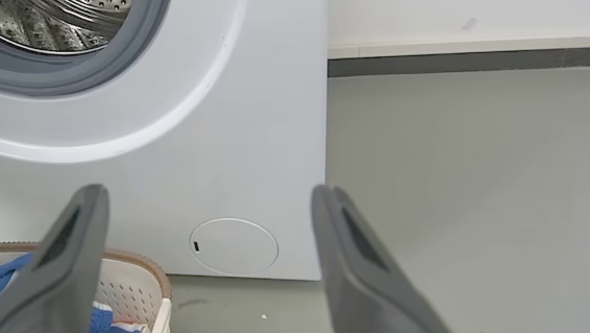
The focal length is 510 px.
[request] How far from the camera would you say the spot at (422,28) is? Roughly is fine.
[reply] about 109 cm
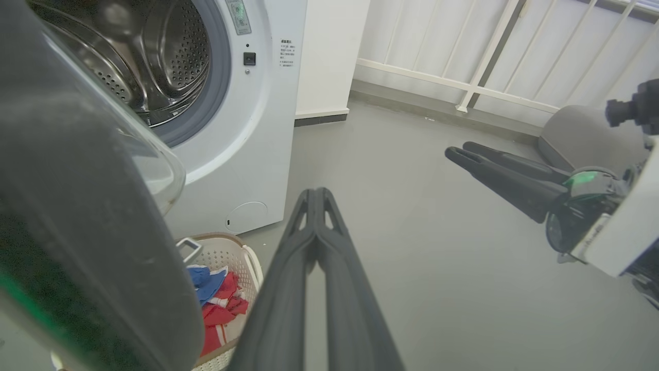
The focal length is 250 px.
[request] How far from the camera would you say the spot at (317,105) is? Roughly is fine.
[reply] about 130 cm
